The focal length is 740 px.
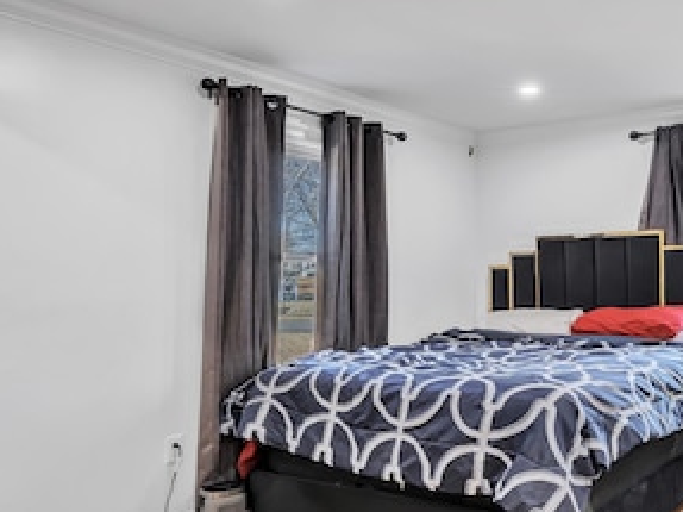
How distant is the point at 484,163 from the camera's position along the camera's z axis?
19.2 ft

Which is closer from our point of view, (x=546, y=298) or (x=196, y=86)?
(x=196, y=86)

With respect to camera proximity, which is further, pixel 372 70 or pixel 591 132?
pixel 591 132

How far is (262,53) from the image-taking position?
412 cm

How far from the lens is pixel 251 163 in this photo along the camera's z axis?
13.4 ft

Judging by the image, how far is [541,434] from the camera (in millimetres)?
2747

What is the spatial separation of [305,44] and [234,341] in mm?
1540

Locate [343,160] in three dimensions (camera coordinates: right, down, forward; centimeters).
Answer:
(4, -57, 464)

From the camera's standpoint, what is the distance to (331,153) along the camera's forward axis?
4659 mm

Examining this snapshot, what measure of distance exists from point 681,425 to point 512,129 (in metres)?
2.93

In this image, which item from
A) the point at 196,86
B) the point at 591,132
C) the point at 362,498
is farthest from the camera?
the point at 591,132

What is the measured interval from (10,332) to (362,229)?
6.61 ft

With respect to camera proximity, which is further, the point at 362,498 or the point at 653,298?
the point at 653,298

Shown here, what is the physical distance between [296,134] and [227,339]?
1334mm

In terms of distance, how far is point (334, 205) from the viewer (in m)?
4.59

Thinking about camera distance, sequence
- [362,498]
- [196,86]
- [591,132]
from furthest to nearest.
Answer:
[591,132] → [196,86] → [362,498]

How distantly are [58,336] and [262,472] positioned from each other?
113cm

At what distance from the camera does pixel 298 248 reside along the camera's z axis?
4.60 metres

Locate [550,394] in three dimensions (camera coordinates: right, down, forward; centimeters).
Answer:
(82, 54, 281)

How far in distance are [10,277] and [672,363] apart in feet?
9.86

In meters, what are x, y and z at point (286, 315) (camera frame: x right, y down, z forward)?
(-0.29, 0.35, 4.51)

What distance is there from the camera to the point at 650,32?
11.2ft

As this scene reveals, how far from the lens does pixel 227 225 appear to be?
13.1 ft
